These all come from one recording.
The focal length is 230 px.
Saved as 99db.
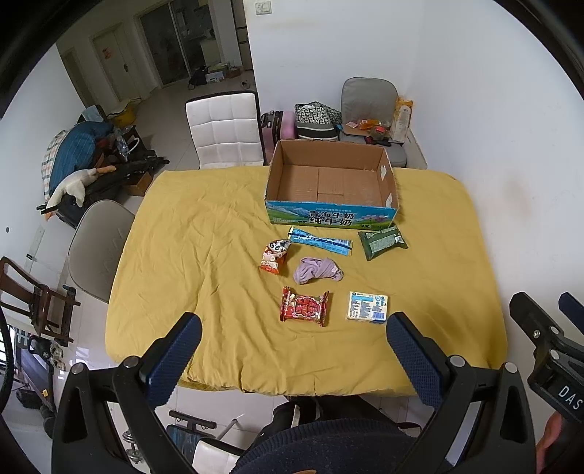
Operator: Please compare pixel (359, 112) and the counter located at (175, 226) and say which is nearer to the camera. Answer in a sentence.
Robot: That would be the counter located at (175, 226).
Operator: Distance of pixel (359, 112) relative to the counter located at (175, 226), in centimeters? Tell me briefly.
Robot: Close to 111.8 centimeters.
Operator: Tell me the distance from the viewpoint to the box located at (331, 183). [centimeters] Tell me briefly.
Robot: Roughly 60.6 centimeters from the viewpoint.
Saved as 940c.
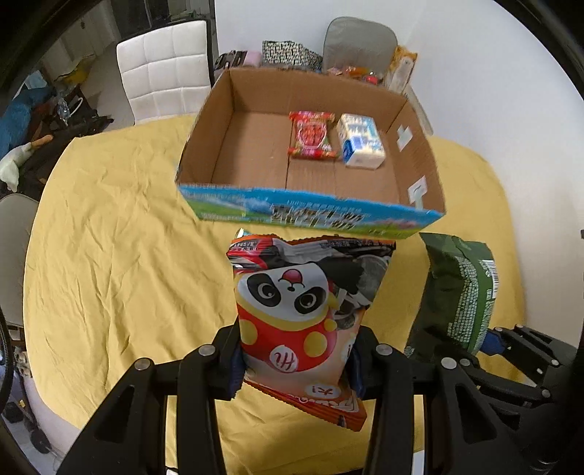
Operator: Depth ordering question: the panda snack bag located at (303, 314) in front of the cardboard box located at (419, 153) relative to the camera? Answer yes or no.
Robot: Yes.
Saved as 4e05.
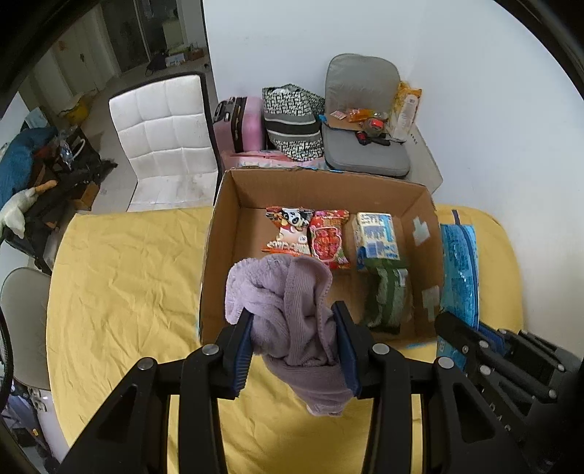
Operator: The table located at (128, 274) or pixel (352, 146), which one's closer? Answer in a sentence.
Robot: The table located at (128, 274) is closest.
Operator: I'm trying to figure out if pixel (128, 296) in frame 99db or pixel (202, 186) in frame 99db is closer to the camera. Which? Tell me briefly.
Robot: Pixel (128, 296) in frame 99db.
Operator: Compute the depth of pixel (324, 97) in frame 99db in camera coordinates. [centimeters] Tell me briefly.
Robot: 110.1 centimeters, roughly.
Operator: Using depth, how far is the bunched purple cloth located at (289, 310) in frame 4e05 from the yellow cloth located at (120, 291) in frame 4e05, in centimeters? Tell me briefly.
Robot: Approximately 35.9 centimeters.
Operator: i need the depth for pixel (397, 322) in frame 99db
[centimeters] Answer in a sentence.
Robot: I'd estimate 9.8 centimeters.
